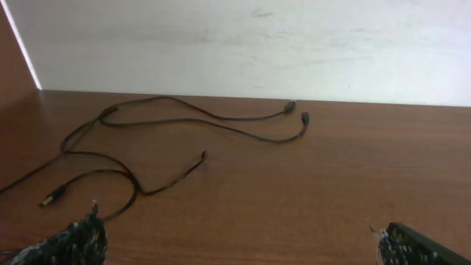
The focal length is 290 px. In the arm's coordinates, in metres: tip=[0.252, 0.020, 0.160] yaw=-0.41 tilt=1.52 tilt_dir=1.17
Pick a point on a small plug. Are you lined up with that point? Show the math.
Small plug: at (55, 194)
Where the gripper would land, going straight down: below the picture
Gap right in the picture ≈ -0.247 m
Gap up in the picture ≈ 0.210 m
Picture right, in the arm's axes = (cos(yaw), sin(yaw)) = (cos(-0.41), sin(-0.41)) = (0.917, -0.399)
Picture up, in the arm's axes = (-sin(yaw), cos(yaw)) = (0.399, 0.917)
Move = gap right * picture right + gap up * picture up = -0.247 * (0.917, -0.399) + 0.210 * (0.399, 0.917) = (-0.143, 0.291) m
New position = tip + move = (0.252, 0.020) + (-0.143, 0.291) = (0.109, 0.311) m
Distance to move = sqrt((-0.143)^2 + 0.291^2) = 0.324 m
Lined up (within 0.02 m)? 0.324 >= 0.02, so no
